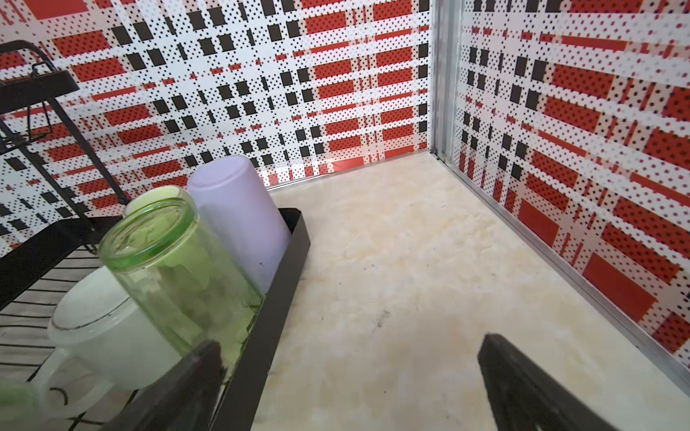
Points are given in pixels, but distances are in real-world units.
The straight-line distance between point (x=624, y=114) and point (x=502, y=67) is 17.2 centimeters.
The straight-line distance between point (x=273, y=39) and point (x=280, y=371) is 45.7 centimeters.
The straight-line distance between point (x=98, y=180) and point (x=175, y=261) is 49.2 centimeters.
From the lens, point (x=624, y=114) is about 24.5 centimeters away.
The estimated depth of point (x=280, y=371) from the camera is 27.0 centimeters.
The depth of point (x=98, y=180) is 51.7 centimeters.
